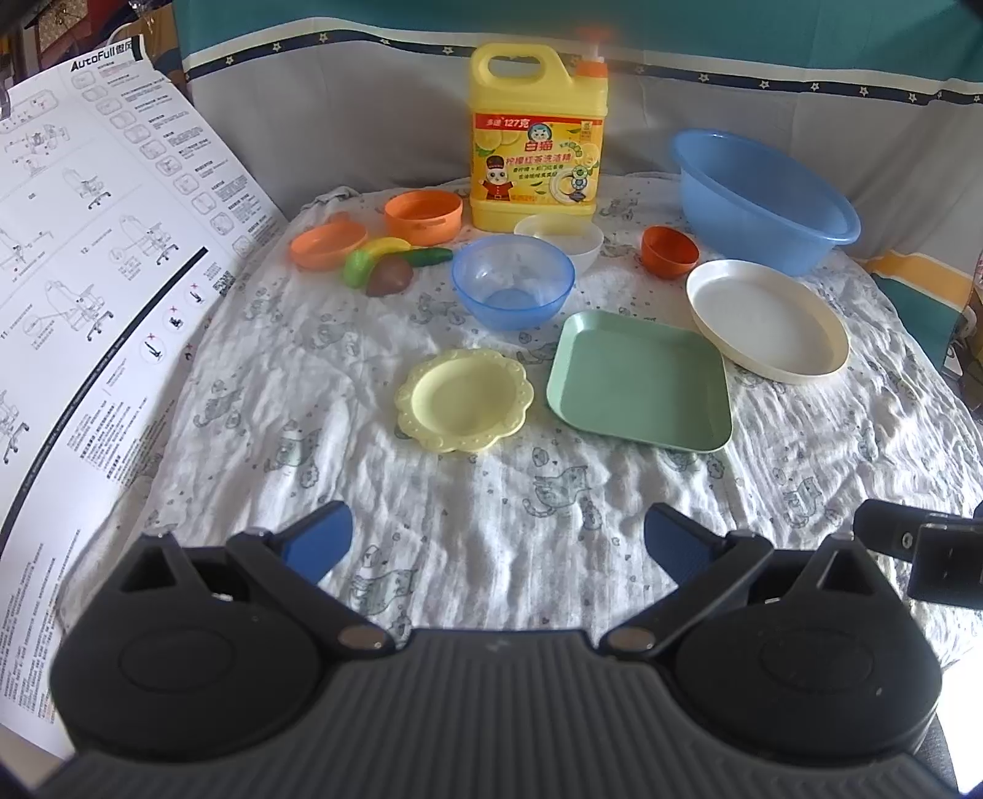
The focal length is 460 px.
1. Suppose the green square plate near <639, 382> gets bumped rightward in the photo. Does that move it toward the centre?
no
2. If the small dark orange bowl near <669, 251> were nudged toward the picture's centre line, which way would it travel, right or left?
left
